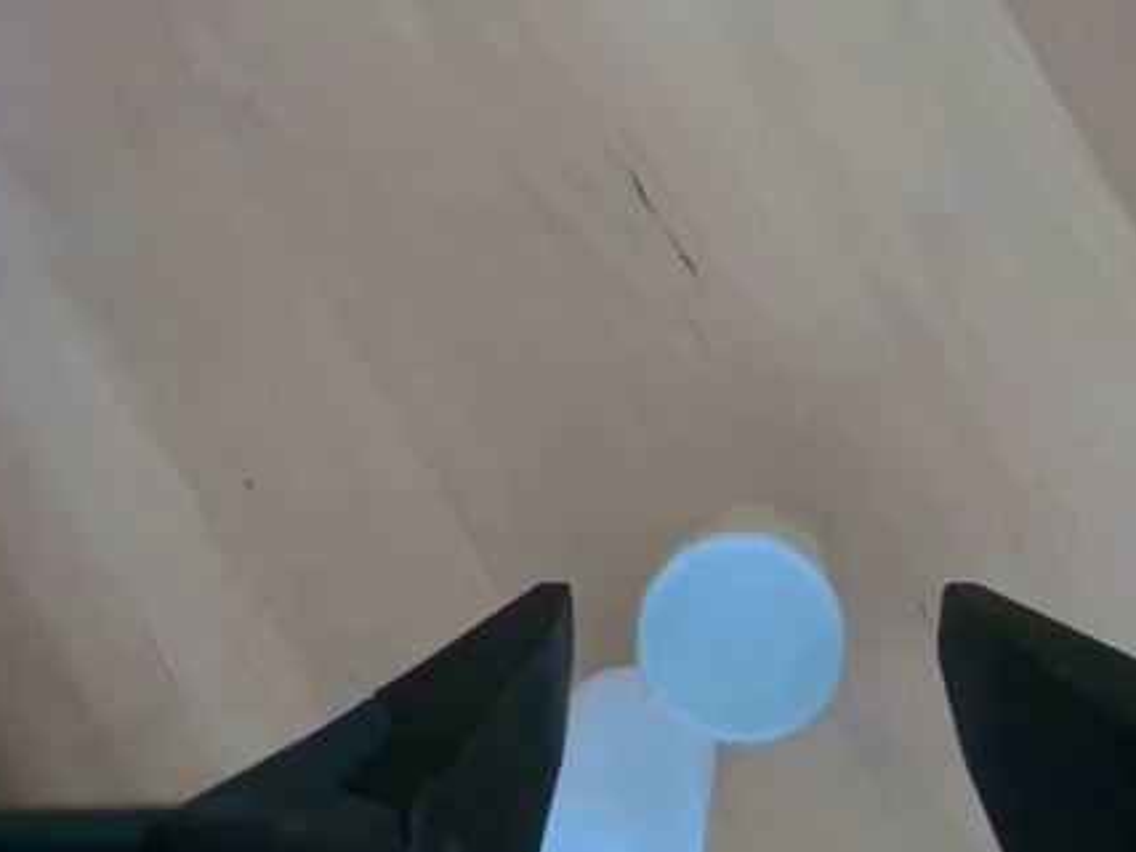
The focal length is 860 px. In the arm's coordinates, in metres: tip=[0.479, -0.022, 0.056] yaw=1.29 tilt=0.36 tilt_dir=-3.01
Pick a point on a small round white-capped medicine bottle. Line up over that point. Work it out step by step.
Small round white-capped medicine bottle: at (743, 640)
Spot straight below the gripper: (767, 620)
Offset right in the picture ≈ -0.003 m
Offset up in the picture ≈ -0.002 m
Picture right, in the arm's axes = (cos(yaw), sin(yaw)) = (cos(1.29), sin(1.29)) = (0.277, 0.961)
Picture up, in the arm's axes = (-sin(yaw), cos(yaw)) = (-0.961, 0.277)
Move = offset right × picture right + offset up × picture up = -0.003 × (0.277, 0.961) + (-0.002) × (-0.961, 0.277) = (0.001, -0.003) m
New position = tip + move = (0.479, -0.022) + (0.001, -0.003) = (0.480, -0.025) m
Length of the move = √(0.001² + (-0.003)²) = 0.003 m
Lined up before the move (within 0.02 m)? 0.003 < 0.02, so yes
